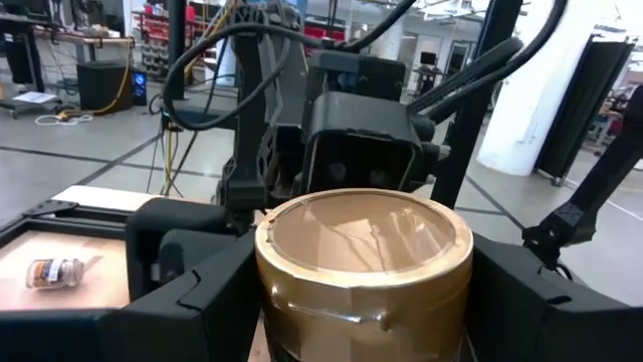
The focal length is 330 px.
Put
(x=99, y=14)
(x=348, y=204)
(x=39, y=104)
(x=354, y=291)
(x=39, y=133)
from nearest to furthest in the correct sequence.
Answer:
(x=354, y=291) → (x=348, y=204) → (x=39, y=133) → (x=39, y=104) → (x=99, y=14)

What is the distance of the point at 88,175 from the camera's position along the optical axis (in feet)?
8.79

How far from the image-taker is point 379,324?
0.07m

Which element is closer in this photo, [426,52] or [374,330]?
[374,330]

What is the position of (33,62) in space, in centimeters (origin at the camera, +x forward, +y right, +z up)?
(391.0, -353.0, 146.8)

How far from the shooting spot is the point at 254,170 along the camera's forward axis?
533 mm

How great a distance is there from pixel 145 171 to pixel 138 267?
10.331 feet

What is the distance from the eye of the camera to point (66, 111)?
389.3 cm

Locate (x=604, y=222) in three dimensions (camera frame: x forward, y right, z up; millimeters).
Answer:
(3206, 2789, -387)

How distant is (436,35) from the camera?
4.25 meters

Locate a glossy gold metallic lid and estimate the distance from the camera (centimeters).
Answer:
(364, 241), 8.6 centimeters

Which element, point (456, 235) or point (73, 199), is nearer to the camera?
point (456, 235)

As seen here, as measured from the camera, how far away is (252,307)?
87 millimetres

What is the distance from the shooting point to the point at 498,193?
11.545ft

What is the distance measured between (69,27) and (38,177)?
2.61m

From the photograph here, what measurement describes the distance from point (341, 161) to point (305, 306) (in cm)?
8.2

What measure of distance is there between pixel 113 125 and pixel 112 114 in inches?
20.46

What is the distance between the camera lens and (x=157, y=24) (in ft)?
15.52
